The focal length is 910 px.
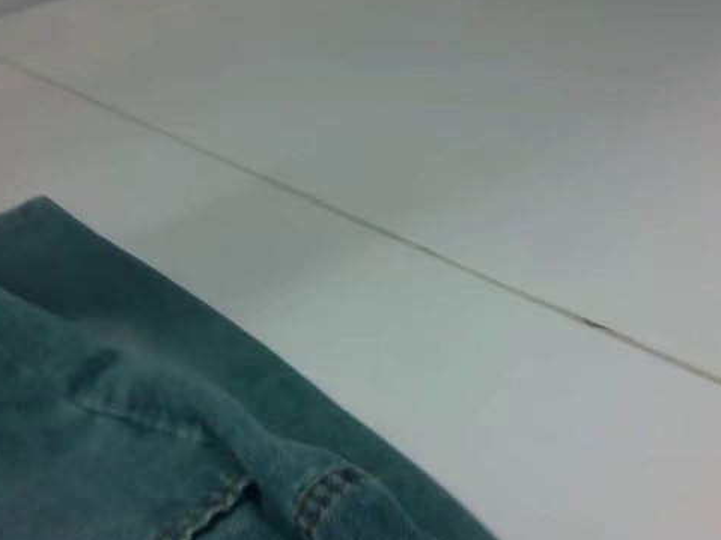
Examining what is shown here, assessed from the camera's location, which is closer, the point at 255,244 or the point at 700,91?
the point at 255,244

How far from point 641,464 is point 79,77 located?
0.594 metres

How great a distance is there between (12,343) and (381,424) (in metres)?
0.174

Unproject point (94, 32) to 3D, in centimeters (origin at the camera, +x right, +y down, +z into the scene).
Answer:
(-25.5, -22.7, 88.0)

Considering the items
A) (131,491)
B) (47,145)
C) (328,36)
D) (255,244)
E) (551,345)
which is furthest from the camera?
(328,36)

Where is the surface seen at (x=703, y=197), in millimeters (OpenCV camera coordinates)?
(211, -44, 578)

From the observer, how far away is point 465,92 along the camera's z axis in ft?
2.386

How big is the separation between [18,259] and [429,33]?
46.4cm

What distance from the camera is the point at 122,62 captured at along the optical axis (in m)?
0.811

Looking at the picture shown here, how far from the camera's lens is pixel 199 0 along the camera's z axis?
94.9 cm

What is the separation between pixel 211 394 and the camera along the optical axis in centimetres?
39.2

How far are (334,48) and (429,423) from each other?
49.2 cm

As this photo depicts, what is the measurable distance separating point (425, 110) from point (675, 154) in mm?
181

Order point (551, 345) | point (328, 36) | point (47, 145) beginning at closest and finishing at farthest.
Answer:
point (551, 345) < point (47, 145) < point (328, 36)

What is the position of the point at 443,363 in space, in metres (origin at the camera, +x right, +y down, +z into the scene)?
(0.040, 0.045, 0.443)

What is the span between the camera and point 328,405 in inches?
16.23

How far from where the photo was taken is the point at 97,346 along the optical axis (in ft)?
1.374

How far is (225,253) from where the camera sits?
20.93 inches

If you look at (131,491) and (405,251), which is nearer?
(131,491)

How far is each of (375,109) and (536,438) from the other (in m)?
0.368

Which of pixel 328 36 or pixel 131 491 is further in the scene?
pixel 328 36

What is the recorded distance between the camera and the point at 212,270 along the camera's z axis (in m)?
0.517

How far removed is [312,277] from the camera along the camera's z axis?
508 millimetres
